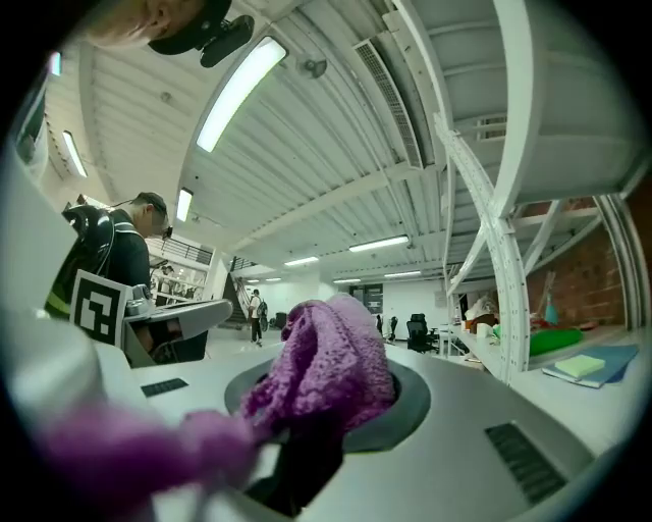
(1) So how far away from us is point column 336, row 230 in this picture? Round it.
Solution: 3.4 meters
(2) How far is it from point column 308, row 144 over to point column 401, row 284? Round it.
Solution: 6.0 meters
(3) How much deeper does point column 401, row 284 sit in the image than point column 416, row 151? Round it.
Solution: 4.8 meters
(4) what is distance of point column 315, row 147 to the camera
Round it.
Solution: 1.6 meters
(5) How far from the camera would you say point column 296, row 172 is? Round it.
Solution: 1.9 meters
